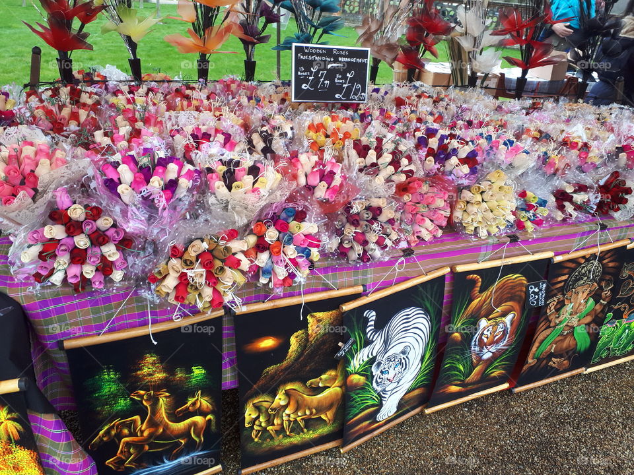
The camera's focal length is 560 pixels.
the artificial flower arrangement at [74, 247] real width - 0.7 feet
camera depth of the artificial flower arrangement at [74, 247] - 3.5 feet
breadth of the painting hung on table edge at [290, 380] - 0.8 feet
